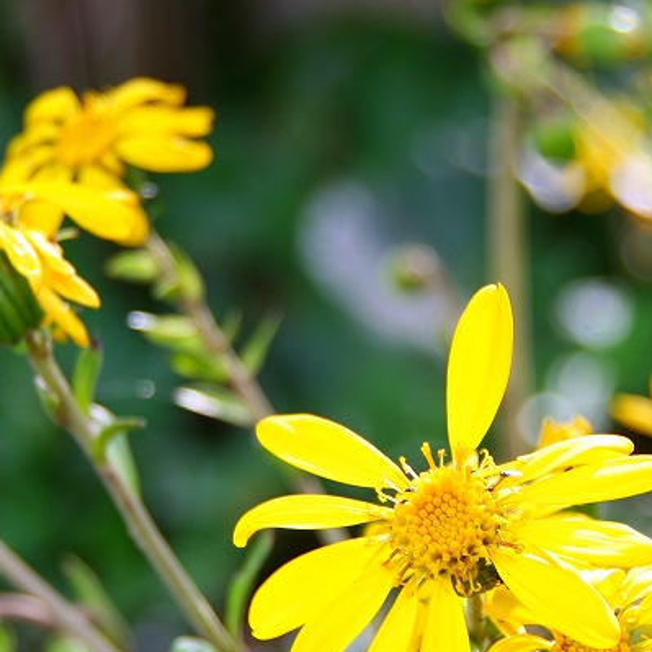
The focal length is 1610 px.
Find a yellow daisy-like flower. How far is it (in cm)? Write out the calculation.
Location: (443, 535)
Edges: (257, 636), (620, 437)
Apparent size = sqrt((620 - 257)^2 + (636 - 437)^2) = 414 px
Physical size ≈ 4.7 cm
Distance = focal length * physical size / apparent size = 1610 * 4.7 / 414 = 18.3 cm
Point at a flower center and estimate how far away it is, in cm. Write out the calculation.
Location: (450, 526)
Edges: (425, 446), (458, 593)
Apparent size = sqrt((458 - 425)^2 + (593 - 446)^2) = 151 px
Physical size ≈ 1.7 cm
Distance = focal length * physical size / apparent size = 1610 * 1.7 / 151 = 18.1 cm
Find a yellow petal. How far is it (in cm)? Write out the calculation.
Location: (479, 368)
Edges: (458, 459), (497, 283)
Apparent size = sqrt((497 - 458)^2 + (459 - 283)^2) = 180 px
Physical size ≈ 2.1 cm
Distance = focal length * physical size / apparent size = 1610 * 2.1 / 180 = 18.8 cm
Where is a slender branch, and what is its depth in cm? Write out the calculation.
Location: (510, 252)
Edges: (500, 92), (520, 445)
Apparent size = sqrt((520 - 500)^2 + (445 - 92)^2) = 354 px
Physical size ≈ 6.9 cm
Distance = focal length * physical size / apparent size = 1610 * 6.9 / 354 = 31.4 cm
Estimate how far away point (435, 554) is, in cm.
18.5
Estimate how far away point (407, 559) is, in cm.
18.6
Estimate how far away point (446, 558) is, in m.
0.184
